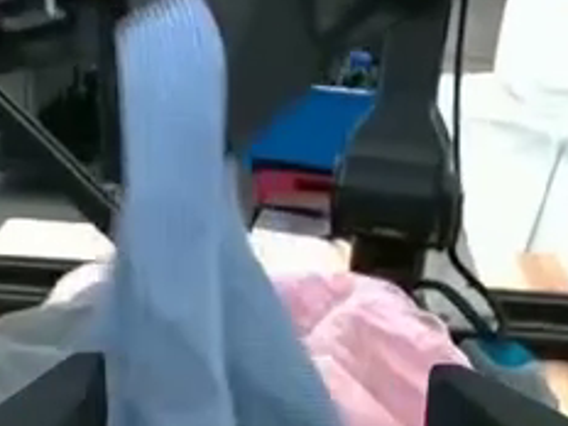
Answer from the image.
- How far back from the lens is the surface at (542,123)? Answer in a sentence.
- The surface at (542,123) lies at roughly 172.4 cm from the camera.
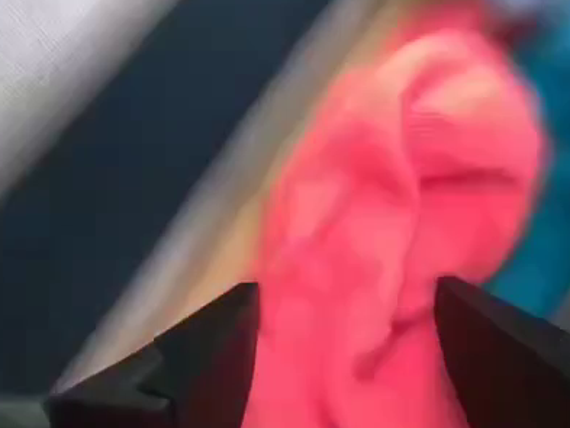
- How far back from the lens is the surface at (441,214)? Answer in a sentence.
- The surface at (441,214) lies at roughly 11.3 cm from the camera.
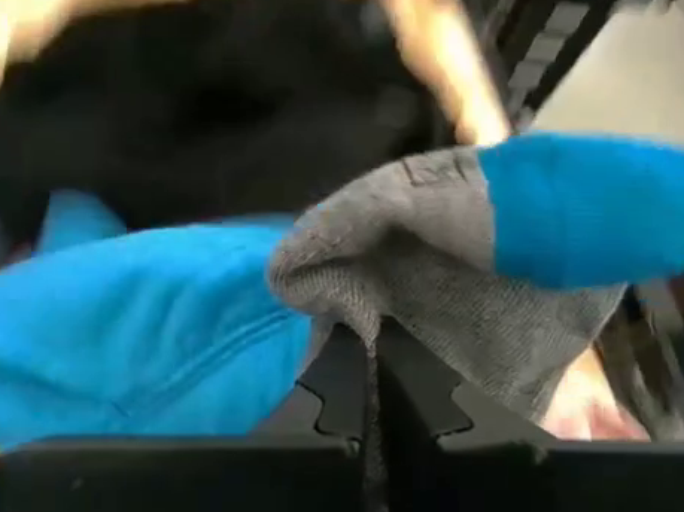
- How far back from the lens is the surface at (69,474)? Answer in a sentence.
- The surface at (69,474) lies at roughly 3.3 cm from the camera.
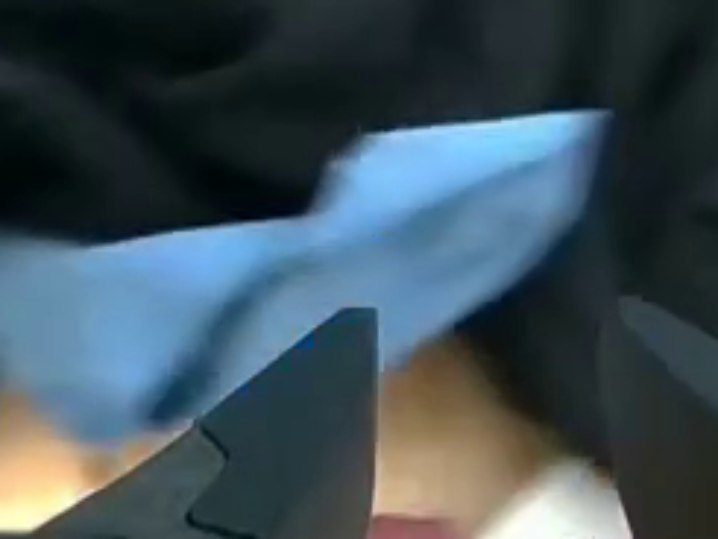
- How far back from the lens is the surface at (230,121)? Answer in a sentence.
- The surface at (230,121) lies at roughly 19.7 cm from the camera.
